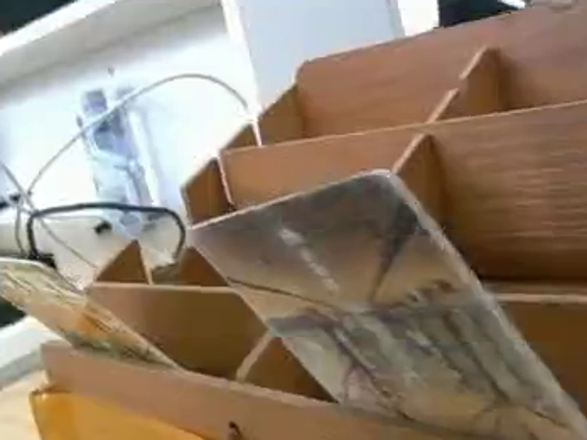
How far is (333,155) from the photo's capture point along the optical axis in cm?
25.0

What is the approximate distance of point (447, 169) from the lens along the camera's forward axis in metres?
0.228

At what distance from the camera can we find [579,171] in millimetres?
205

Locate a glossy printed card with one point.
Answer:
(388, 311)

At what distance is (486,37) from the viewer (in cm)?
25.2
